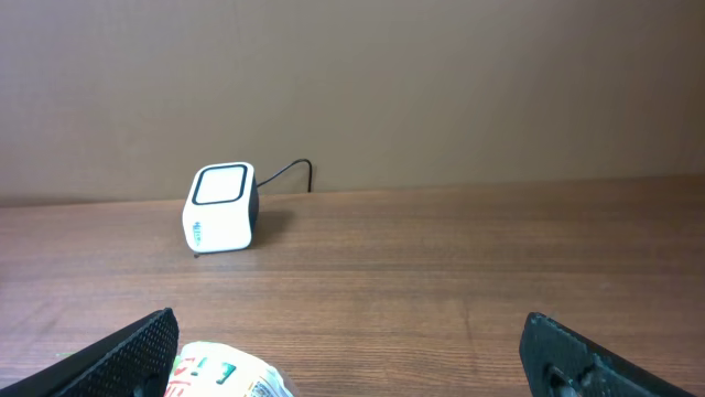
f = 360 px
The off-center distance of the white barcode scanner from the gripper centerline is 0.171 m left.
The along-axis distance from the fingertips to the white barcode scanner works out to 0.351 m.
